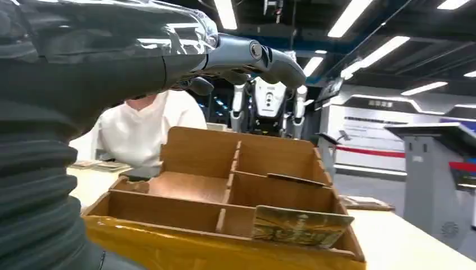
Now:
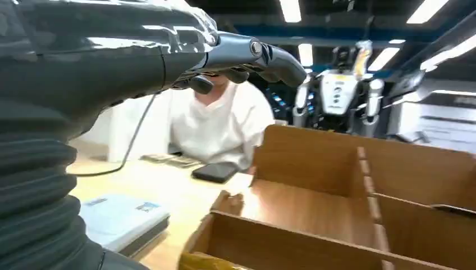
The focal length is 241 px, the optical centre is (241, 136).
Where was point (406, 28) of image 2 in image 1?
[328, 40]
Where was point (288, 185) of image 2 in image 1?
[189, 174]
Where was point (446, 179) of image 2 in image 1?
[297, 161]
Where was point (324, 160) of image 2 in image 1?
[215, 152]
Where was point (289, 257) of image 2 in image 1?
[165, 216]
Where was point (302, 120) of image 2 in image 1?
[239, 123]
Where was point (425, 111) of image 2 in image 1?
[347, 113]
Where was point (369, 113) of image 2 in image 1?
[296, 115]
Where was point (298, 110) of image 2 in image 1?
[234, 113]
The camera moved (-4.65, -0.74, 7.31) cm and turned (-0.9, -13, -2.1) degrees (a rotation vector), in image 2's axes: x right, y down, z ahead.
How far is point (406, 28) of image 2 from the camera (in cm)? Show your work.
Match in image 1: (328, 40)
Lens distortion: small
Corrected for the turn = (328, 40) rotated by (0.9, 13, 2.1) degrees = (402, 28)
Disparity in x = 402 - 406 = -4 px, too small to triangulate
Estimated depth ≈ 354.1 cm
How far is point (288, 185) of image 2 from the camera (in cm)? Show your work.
Match in image 1: (189, 174)
Lens distortion: small
Corrected for the turn = (189, 174) rotated by (0.9, 13, 2.1) degrees = (243, 168)
Disparity in x = 243 - 288 = -45 px
Pixels from centre = 243 - 241 = 2 px
Depth = (focal length × move right - pixels from centre × move ahead) / disparity = (241 × (-4.65) - 2 × 7.31) / (-45) = (-1120.65 - 14.62) / (-45) = -1135.27 / (-45) = 25.2 cm
